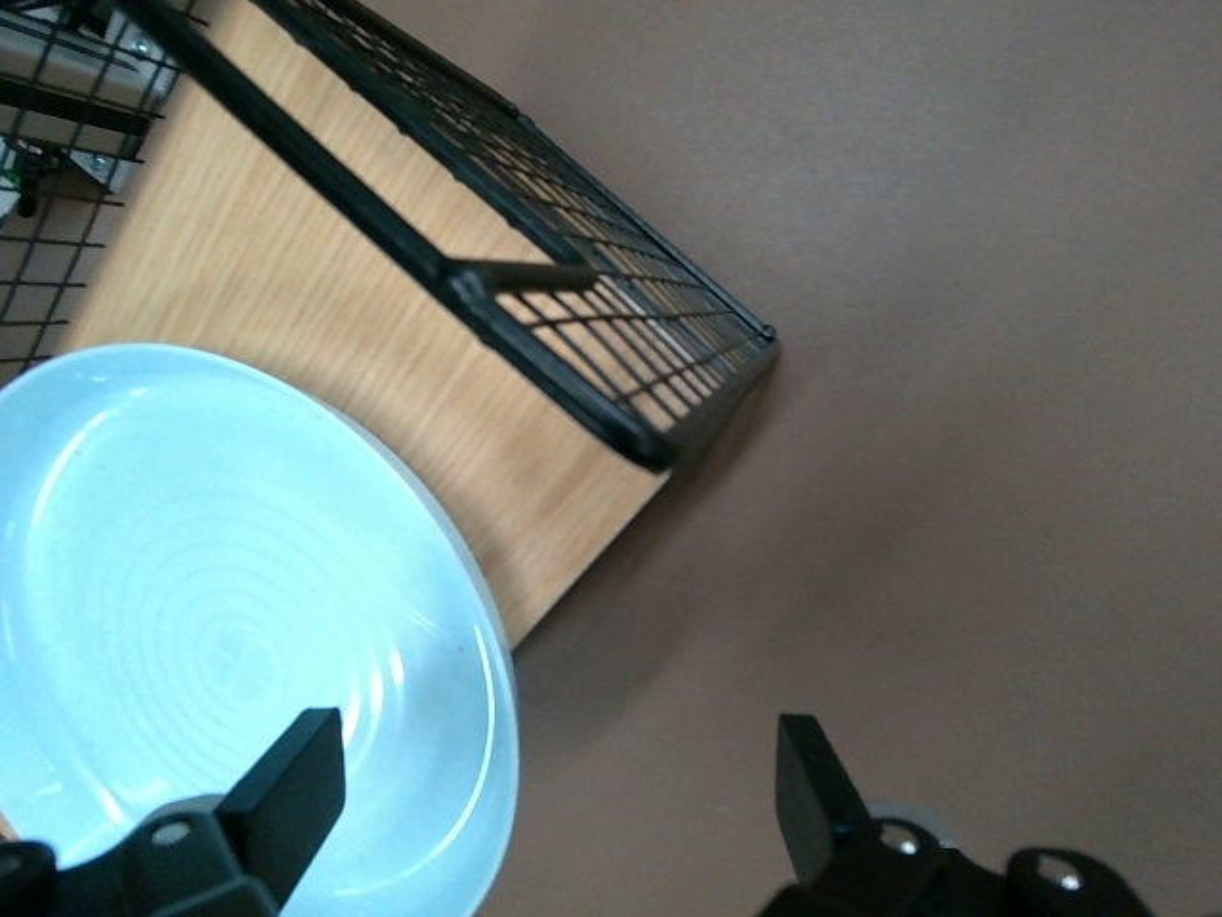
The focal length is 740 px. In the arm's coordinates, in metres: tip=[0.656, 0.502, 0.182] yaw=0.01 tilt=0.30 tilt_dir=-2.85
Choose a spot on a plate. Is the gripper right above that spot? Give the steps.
Plate: pixel (226, 562)
Going straight down, the gripper lands at: (702, 514)
Gap right in the picture: about -0.105 m
Gap up in the picture: about 0.024 m, after correcting for the viewing angle (in raw pixels, the point is below the landing spot)
Picture right, in the arm's axes = (cos(yaw), sin(yaw)) = (cos(0.01), sin(0.01)) = (1.000, 0.010)
Picture up, in the arm's axes = (-sin(yaw), cos(yaw)) = (-0.010, 1.000)
Move = gap right * picture right + gap up * picture up = -0.105 * (1.000, 0.010) + 0.024 * (-0.010, 1.000) = (-0.105, 0.023) m
Goal = tip + move = (0.656, 0.502) + (-0.105, 0.023) = (0.551, 0.525) m
Length of the move = sqrt((-0.105)^2 + 0.023^2) = 0.107 m
Lined up (within 0.02 m)? 0.107 >= 0.02, so no
